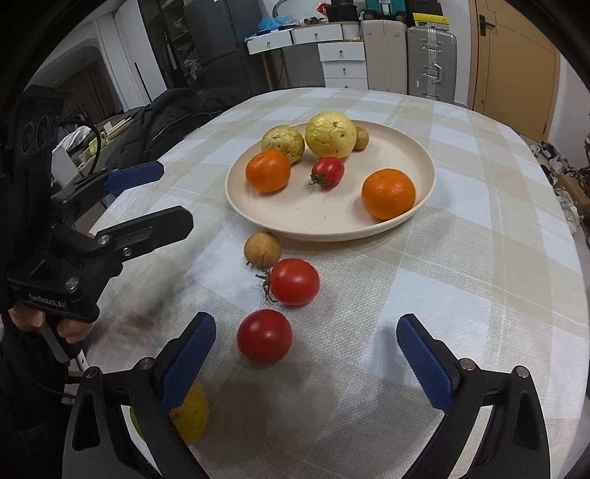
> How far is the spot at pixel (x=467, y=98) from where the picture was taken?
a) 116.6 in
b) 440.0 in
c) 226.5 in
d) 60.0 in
d
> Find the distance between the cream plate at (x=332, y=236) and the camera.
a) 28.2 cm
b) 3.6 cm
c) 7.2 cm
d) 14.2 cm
d
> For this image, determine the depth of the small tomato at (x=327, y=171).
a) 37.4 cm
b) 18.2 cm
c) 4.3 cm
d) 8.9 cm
b
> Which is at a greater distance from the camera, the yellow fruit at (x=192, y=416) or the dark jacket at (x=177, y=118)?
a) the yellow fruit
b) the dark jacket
b
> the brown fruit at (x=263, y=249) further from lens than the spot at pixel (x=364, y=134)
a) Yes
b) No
b
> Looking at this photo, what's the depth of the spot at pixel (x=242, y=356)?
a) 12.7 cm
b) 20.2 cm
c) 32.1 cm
a
